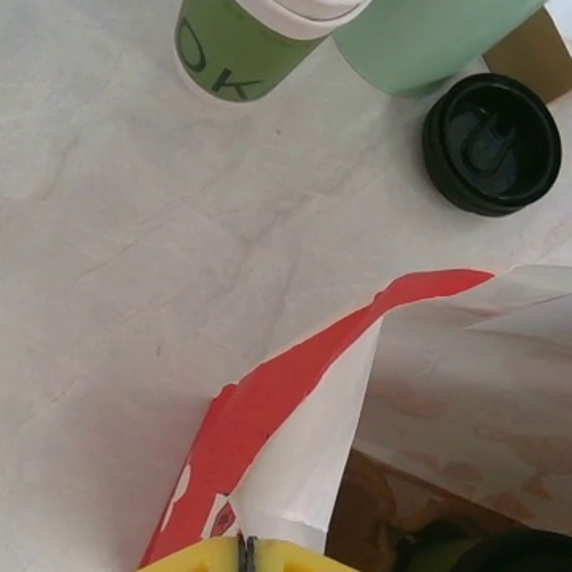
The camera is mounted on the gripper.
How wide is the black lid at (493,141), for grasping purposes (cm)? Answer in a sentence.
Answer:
Edge to edge, the black lid at (493,141) spans 8.9 centimetres.
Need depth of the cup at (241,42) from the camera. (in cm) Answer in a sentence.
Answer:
Seen from the camera, the cup at (241,42) lies at a depth of 29.5 centimetres.
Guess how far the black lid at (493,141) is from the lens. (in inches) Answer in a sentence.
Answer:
Measured from the camera, the black lid at (493,141) is 16.2 inches away.
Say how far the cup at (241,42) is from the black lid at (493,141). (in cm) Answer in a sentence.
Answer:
The real-world distance between the cup at (241,42) and the black lid at (493,141) is approximately 20.2 centimetres.
